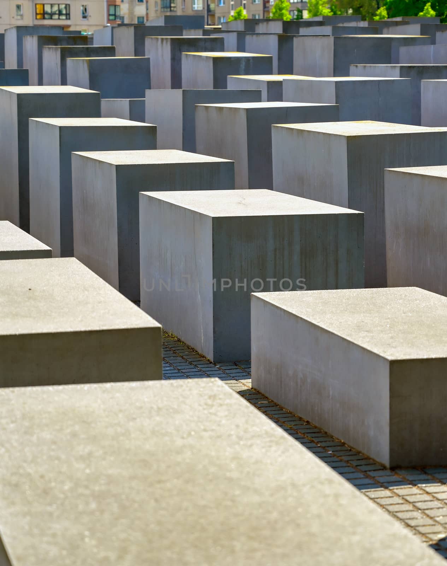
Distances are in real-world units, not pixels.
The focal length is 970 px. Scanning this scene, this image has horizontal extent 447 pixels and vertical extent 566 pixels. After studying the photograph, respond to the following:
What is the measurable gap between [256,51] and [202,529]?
32697 millimetres

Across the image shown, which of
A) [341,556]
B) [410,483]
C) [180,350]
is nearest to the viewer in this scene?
[341,556]

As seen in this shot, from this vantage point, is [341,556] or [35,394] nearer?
[341,556]

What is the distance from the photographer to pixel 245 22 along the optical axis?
49062mm

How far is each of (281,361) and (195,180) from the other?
5373 millimetres

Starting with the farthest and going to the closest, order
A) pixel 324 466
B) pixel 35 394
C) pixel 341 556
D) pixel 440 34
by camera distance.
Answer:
pixel 440 34 > pixel 35 394 > pixel 324 466 > pixel 341 556

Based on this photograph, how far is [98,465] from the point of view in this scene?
3715 mm

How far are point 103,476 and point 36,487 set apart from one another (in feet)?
0.84

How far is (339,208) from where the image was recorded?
34.4 feet

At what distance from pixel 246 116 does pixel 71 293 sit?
8.92 m

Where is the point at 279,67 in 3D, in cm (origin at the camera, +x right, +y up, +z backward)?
(184, 712, -3216)

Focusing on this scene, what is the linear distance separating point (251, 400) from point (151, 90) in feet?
45.0

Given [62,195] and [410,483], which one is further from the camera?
[62,195]

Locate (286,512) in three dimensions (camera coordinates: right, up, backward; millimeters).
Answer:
(212, -776, -3303)

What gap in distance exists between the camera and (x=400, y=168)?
476 inches

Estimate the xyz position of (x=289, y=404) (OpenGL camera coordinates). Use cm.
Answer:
(54, -99, -795)

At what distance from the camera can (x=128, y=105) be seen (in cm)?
2211

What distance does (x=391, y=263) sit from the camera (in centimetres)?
1216

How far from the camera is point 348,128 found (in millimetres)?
14023

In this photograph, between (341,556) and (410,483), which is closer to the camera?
(341,556)

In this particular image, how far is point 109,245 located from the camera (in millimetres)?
12938

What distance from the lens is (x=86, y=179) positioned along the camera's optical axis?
44.8ft

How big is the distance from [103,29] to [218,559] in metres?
40.3
